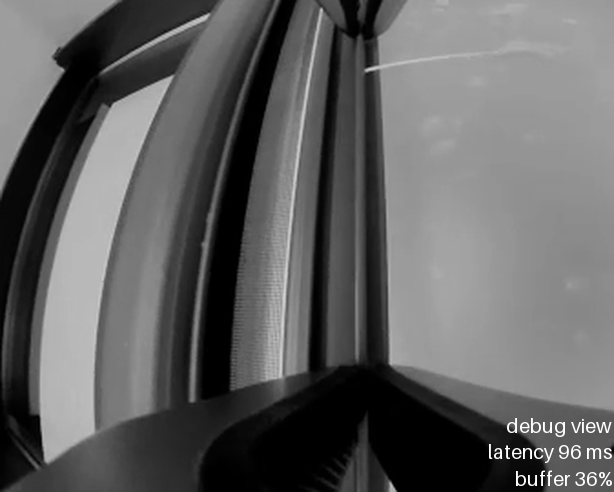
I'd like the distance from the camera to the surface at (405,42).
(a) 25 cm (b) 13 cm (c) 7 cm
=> (a) 25 cm
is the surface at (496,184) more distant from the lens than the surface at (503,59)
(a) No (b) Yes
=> (a) No
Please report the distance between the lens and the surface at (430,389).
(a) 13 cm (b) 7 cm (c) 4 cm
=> (b) 7 cm
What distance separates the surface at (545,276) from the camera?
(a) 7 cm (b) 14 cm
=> (b) 14 cm
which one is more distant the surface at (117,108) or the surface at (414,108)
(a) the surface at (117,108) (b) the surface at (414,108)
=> (a) the surface at (117,108)
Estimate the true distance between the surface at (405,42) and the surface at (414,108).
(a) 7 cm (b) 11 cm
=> (b) 11 cm
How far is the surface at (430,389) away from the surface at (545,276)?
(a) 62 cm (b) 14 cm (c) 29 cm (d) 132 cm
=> (b) 14 cm
